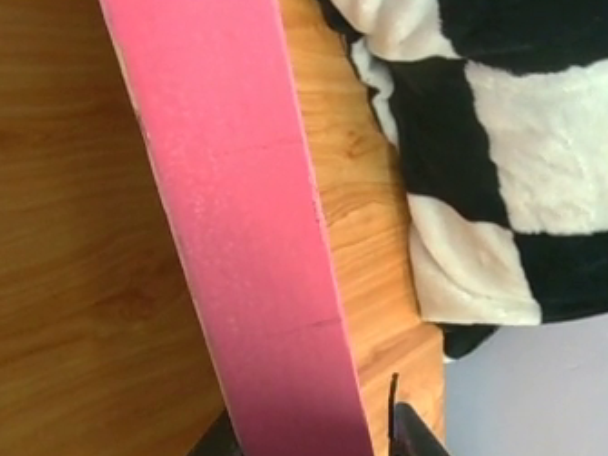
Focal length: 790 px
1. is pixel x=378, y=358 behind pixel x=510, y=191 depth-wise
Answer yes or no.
Yes
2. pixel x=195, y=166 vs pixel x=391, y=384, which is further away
Pixel x=391, y=384 is deeper.
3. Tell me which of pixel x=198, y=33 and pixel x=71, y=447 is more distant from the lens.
Pixel x=71, y=447 is further away.
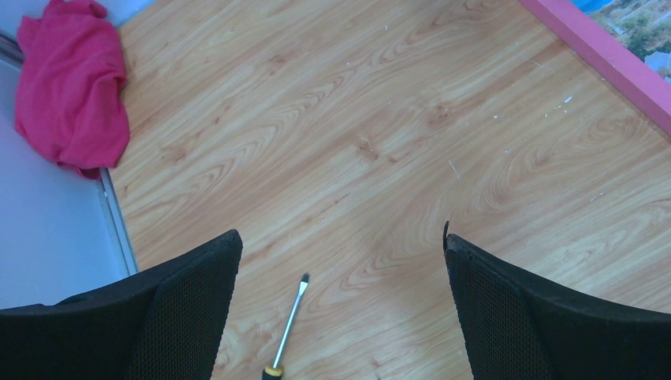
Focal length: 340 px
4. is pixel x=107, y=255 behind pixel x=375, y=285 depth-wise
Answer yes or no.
Yes
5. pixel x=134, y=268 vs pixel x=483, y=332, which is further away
Pixel x=134, y=268 is deeper.
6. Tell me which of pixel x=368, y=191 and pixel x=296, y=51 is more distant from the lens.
Pixel x=296, y=51 is further away.
